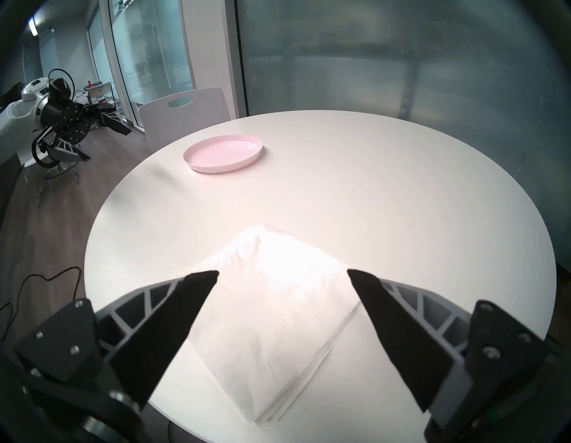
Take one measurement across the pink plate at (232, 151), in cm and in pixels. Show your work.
Real size ≈ 18.4 cm
Edges: (184, 159), (262, 148)
Size in the image = √((262 − 184)² + (159 − 148)²) = 79 px
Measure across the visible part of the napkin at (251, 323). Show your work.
Real size ≈ 17.6 cm
Edges: (215, 377), (306, 244)
Size in the image = √((306 − 215)² + (377 − 244)²) = 161 px
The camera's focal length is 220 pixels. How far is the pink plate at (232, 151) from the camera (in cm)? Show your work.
Distance = focal length × real size ÷ size in the image = 220 × 18.4 ÷ 79 = 51.2 cm
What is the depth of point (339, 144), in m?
0.53
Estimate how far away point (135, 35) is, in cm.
203.9
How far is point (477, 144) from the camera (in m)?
0.63
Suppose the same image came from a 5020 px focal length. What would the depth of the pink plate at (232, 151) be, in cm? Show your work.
Distance = focal length × real size ÷ size in the image = 5020 × 18.4 ÷ 79 = 1169.2 cm
